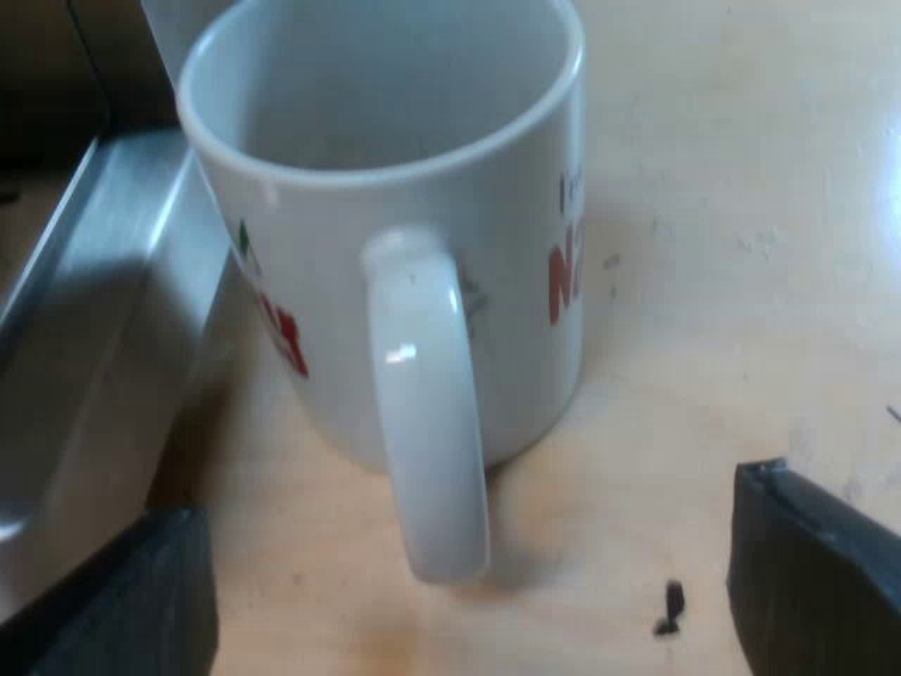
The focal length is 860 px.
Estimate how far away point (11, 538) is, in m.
0.163
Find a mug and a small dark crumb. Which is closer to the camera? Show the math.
Mug: pixel (521, 254), depth: about 17.2 cm
Small dark crumb: pixel (669, 603), depth: about 19.2 cm
Depths: 17.2 < 19.2
Closer: mug
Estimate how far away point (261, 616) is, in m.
0.199
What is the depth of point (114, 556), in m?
0.094
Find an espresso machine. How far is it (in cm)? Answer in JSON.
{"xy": [99, 282], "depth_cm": 20.0}
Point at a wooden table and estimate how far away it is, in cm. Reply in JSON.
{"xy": [732, 211], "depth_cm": 27.4}
